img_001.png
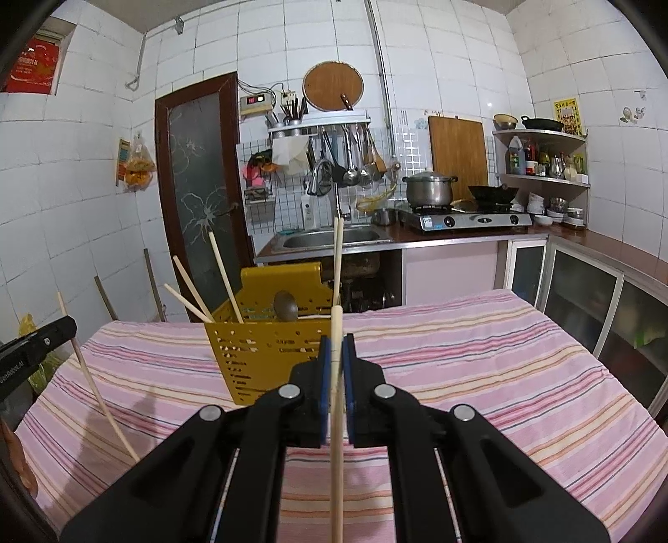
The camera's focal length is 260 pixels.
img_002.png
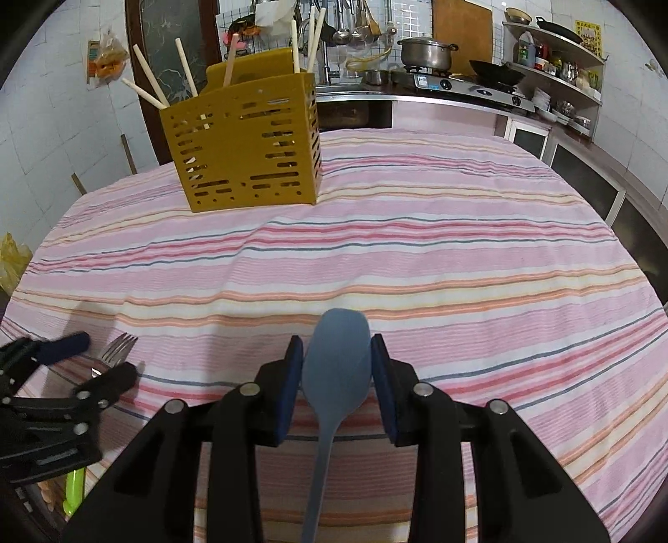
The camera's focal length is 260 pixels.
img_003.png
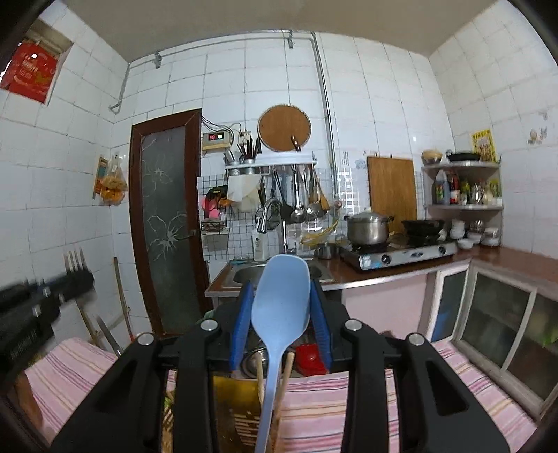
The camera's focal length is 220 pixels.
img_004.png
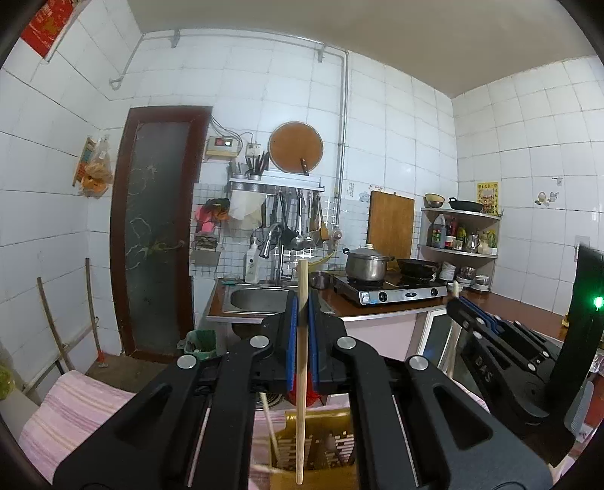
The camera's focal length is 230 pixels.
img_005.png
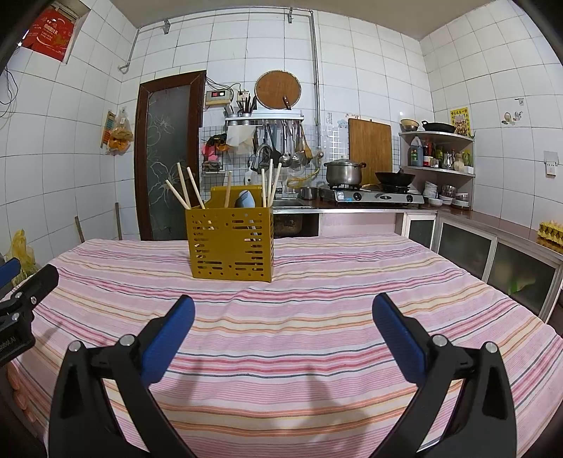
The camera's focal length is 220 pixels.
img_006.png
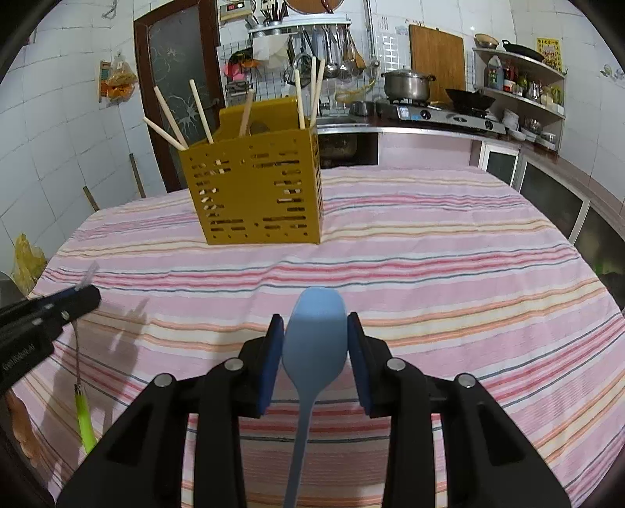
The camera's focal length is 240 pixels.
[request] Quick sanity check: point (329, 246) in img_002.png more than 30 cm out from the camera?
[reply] nope
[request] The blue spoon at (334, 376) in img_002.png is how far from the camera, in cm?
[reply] 10.3 cm
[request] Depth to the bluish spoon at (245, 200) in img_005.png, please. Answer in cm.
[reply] 40.8 cm
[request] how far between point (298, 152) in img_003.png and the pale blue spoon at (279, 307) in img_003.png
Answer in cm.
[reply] 139.5 cm
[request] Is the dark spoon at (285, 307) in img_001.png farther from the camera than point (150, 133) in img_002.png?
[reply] nope
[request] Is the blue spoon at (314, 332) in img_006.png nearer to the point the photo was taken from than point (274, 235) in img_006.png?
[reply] yep
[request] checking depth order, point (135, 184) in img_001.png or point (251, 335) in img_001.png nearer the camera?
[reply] point (251, 335) in img_001.png
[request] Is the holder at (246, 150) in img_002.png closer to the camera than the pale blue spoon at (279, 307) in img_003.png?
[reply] nope
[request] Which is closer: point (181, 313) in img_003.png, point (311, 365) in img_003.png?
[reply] point (311, 365) in img_003.png
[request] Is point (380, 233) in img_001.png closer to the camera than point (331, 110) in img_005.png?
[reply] yep
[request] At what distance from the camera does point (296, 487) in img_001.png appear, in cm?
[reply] 18.0 cm
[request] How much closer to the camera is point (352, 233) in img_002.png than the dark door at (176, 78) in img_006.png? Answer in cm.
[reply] 86.4 cm
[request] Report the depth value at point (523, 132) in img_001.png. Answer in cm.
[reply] 116.2 cm
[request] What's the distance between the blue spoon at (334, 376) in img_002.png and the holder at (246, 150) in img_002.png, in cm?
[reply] 20.8 cm
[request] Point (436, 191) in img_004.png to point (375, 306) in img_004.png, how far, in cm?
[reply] 133.0 cm
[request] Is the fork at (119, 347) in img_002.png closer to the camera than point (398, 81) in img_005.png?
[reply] yep
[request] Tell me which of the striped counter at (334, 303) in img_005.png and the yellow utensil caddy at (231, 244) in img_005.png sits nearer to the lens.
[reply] the striped counter
